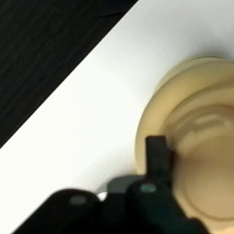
The z-distance from the camera to the spot at (107, 68) is 0.427 m.
The distance from the camera to the round tan cap @ (226, 178) comes out to 0.160 m.
Measured from the camera, the farther of the spot at (227, 12) and the spot at (22, 0) is the spot at (22, 0).
